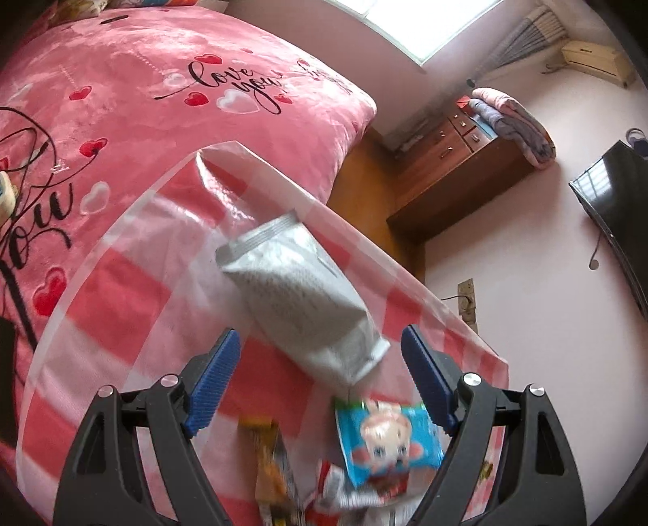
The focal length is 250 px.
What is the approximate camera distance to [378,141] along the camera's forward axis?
82.05 inches

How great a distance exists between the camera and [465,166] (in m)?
1.078

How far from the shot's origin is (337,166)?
21.67 inches

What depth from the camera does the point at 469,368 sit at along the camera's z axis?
0.283 metres

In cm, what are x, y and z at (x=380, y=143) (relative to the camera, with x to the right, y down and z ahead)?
(55.7, -113.3, 208.9)

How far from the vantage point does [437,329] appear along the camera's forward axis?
0.269 metres

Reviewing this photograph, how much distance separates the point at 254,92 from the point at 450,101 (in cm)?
195.4

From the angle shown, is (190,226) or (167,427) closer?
(167,427)

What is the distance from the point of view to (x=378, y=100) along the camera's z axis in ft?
5.999

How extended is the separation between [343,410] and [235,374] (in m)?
0.081

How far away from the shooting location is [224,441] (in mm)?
110

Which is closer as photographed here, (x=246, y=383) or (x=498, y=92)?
(x=246, y=383)

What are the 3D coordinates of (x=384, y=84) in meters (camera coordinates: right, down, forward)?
(0.554, -1.573, 1.702)

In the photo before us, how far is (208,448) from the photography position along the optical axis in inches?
4.04

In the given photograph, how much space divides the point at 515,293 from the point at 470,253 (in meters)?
0.401

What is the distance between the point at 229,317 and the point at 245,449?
8.6 cm

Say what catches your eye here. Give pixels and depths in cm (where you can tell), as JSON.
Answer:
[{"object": "dark screen", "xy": [614, 210]}, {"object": "pink heart cover", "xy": [161, 80], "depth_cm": 32.6}, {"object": "wooden cabinet", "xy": [453, 162], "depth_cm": 115.8}, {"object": "blue cartoon wrapper", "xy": [389, 440], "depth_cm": 13.9}, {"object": "pink checked table cloth", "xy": [121, 307], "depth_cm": 10.8}, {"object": "silver-grey packet", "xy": [299, 295], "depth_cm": 14.9}]

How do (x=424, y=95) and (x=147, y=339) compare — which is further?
(x=424, y=95)
